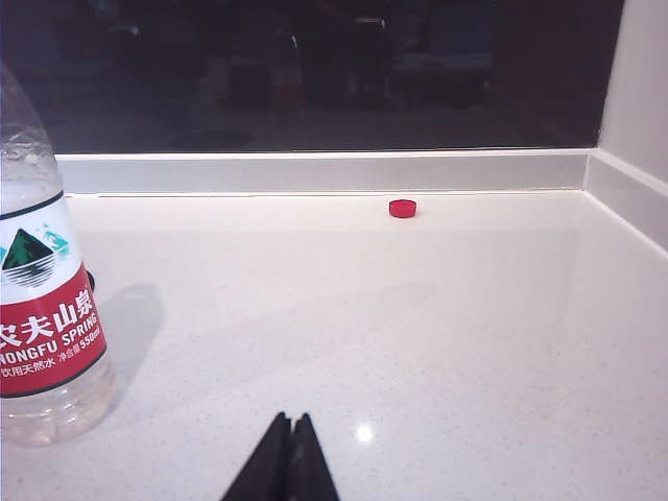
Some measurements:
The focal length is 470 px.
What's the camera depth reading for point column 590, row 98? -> 60.7 cm
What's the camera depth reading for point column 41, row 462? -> 24.1 cm
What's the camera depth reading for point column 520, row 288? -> 40.0 cm
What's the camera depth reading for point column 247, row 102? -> 62.5 cm
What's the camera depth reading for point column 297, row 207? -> 60.2 cm
